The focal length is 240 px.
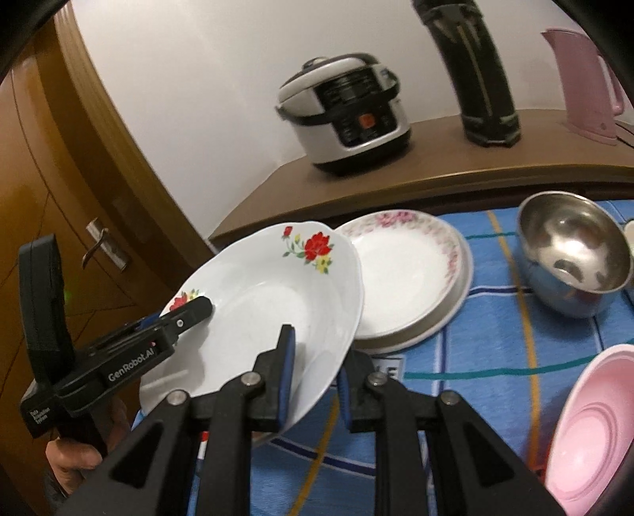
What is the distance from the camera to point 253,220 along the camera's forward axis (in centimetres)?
45.2

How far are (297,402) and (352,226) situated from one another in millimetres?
246

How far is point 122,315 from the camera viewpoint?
48.0cm

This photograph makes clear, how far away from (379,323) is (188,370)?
0.548 ft

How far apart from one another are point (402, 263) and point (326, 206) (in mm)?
165

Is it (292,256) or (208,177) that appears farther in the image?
(208,177)

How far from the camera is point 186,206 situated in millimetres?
467

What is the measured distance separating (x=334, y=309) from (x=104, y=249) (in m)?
0.626

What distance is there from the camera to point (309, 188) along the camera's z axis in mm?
443

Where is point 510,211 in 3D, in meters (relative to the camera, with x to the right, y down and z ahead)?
(0.254, -0.076, 0.220)

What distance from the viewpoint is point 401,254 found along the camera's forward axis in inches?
9.99

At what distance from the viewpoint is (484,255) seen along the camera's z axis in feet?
0.662

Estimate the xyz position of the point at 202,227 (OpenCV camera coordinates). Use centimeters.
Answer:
(-24.0, -10.0, 50.4)

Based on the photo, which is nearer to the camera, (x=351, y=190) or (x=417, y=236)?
(x=417, y=236)

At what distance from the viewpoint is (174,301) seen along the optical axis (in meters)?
0.197

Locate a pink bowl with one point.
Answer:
[594, 429]

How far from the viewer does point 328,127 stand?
0.333 m

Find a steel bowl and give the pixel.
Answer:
[575,254]

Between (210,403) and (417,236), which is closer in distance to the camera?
(210,403)
